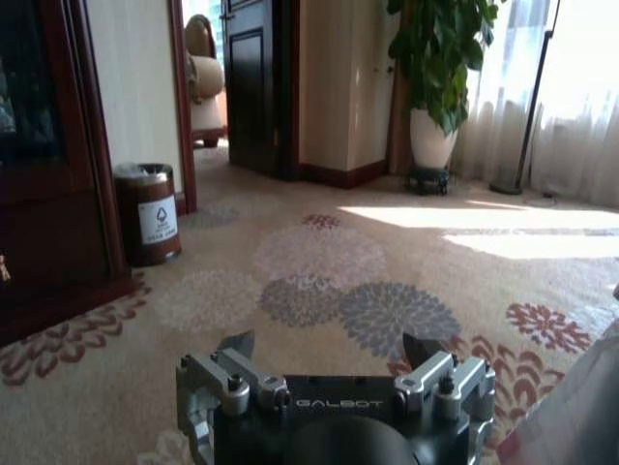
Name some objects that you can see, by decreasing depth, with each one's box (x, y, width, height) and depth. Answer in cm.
1. upholstered armchair: [185, 15, 40, 132], 316.7 cm
2. white sheer curtain: [452, 0, 98, 185], 242.7 cm
3. dark wooden door: [222, 0, 57, 175], 236.2 cm
4. black floor lamp: [489, 0, 72, 195], 217.0 cm
5. black plant stand: [405, 167, 45, 29], 210.6 cm
6. white sheer curtain: [531, 0, 88, 206], 208.5 cm
7. green potted plant: [387, 0, 111, 169], 177.0 cm
8. white plastic bag: [114, 162, 34, 16], 119.0 cm
9. brown trash can: [115, 164, 67, 102], 113.5 cm
10. dark wood cabinet: [0, 0, 131, 345], 89.0 cm
11. dark wooden door: [0, 0, 94, 206], 83.7 cm

